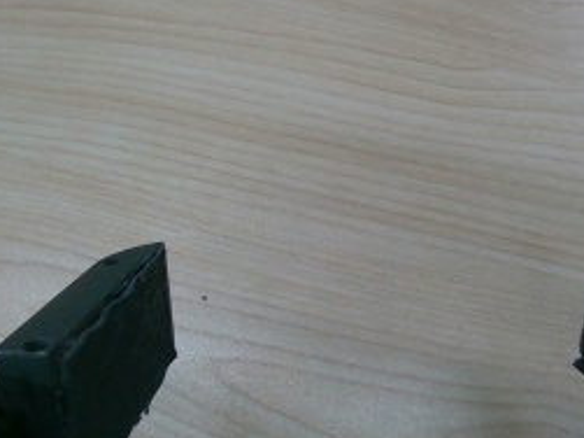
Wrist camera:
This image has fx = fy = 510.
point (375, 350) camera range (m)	0.124
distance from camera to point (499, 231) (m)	0.140
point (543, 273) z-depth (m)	0.131
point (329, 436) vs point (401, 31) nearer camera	point (329, 436)
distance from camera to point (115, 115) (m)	0.177
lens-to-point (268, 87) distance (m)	0.180
